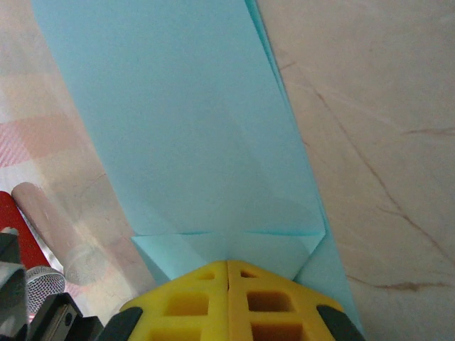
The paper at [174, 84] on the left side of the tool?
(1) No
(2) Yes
2

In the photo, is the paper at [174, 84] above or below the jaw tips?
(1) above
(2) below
1

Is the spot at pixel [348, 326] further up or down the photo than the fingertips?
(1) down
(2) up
1

